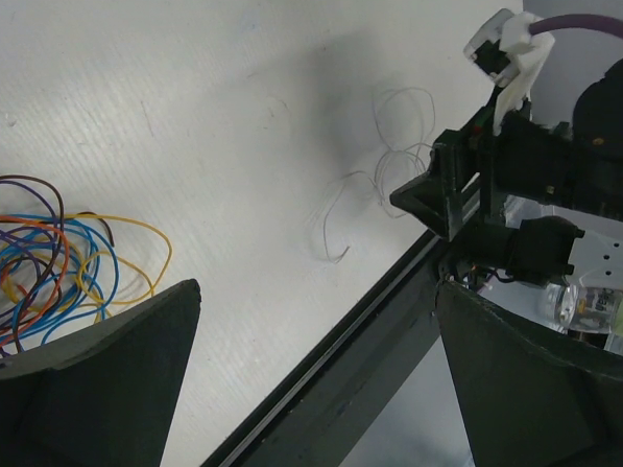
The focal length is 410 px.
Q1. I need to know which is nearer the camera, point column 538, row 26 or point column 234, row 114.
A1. point column 538, row 26

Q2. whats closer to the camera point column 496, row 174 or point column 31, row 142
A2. point column 31, row 142

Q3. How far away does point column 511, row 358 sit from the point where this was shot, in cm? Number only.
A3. 8.8

